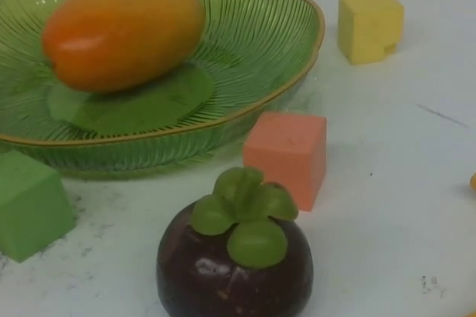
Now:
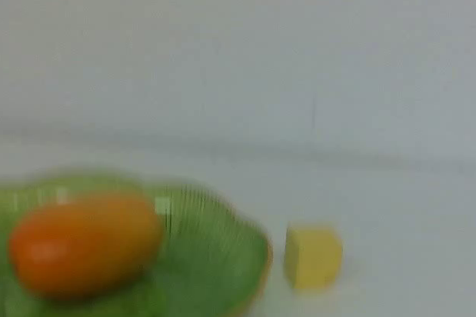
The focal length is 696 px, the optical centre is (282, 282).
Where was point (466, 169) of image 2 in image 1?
out of view
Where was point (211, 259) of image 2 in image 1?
[256, 36]
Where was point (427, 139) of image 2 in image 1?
out of view
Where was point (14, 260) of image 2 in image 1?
[47, 49]
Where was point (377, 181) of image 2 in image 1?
out of view
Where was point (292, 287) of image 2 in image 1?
[347, 59]
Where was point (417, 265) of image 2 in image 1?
out of view
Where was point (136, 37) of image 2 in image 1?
out of view
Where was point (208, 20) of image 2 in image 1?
out of view
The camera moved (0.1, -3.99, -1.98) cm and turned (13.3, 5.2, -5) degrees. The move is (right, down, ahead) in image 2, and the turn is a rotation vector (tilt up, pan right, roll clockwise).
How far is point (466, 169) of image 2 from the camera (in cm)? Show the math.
In image 1: out of view, so can't triangulate
Estimated depth ≈ 80.2 cm
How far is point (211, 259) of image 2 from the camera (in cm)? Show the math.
In image 1: (256, 36)
Lens distortion: small
Corrected for the turn = (256, 36) rotated by (-13.3, -5.2, 5) degrees = (209, 202)
Shift in y = 202 - 259 = -57 px
Pixels from centre = 202 - 282 = -80 px
Depth = (focal length × move down - pixels from centre × move ahead) / shift = (696 × (-3.99) - (-80) × (-1.98)) / (-57) = (-2777.04 - 158.4) / (-57) = -2935.44 / (-57) = 51.5 cm
